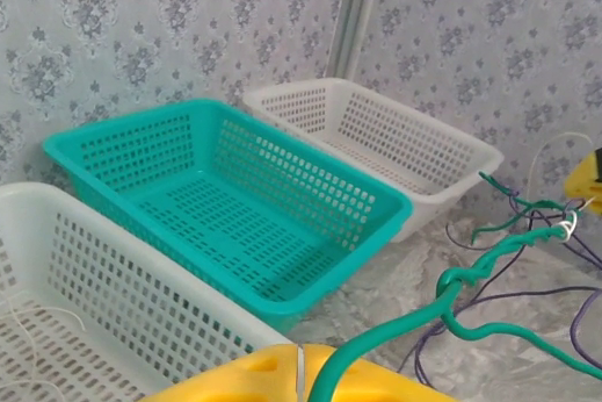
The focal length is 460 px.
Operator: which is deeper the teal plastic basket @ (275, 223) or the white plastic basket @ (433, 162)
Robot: The white plastic basket, by depth.
